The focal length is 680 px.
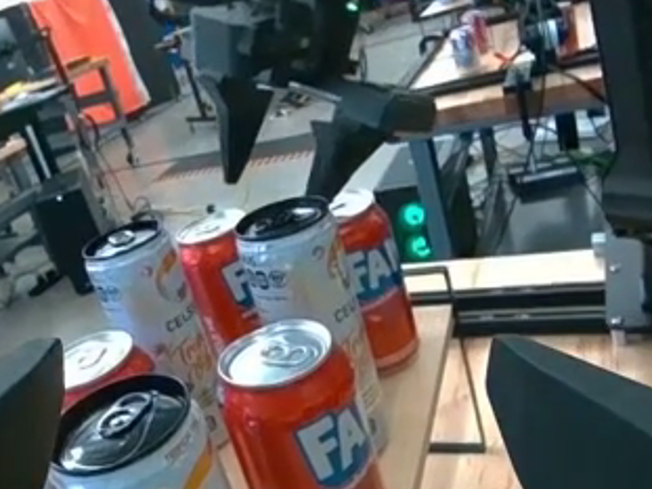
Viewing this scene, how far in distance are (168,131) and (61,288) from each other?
2.288 meters

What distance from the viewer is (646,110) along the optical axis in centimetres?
61.6

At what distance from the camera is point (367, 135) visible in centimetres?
40.8

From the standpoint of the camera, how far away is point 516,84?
5.664 ft

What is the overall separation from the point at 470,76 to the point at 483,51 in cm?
22.9

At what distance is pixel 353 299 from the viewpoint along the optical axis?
38.6 centimetres

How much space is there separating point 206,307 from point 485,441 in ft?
1.038

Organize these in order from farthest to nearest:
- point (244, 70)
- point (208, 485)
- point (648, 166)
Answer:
point (648, 166) > point (244, 70) > point (208, 485)

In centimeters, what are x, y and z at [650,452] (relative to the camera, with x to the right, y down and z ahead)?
(3.4, 2.2, 7.8)

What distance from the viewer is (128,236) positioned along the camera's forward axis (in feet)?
1.361

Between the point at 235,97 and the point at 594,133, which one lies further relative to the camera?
the point at 594,133

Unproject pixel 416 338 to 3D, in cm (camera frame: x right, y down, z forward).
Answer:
(6.2, 6.7, 49.9)

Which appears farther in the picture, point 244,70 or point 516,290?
point 516,290

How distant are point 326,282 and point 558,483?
10.78 inches

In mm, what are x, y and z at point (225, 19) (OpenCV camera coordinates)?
(-56, -124, 372)

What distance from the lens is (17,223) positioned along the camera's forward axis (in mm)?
4101

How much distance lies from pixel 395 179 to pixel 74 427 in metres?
2.340

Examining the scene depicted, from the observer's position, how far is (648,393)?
3.50 inches

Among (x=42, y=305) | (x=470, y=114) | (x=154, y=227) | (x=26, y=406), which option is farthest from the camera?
(x=42, y=305)

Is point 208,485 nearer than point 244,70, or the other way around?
point 208,485

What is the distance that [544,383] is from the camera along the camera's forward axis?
0.096m

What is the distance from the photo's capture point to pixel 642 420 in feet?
0.265

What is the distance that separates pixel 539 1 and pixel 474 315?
1.161m
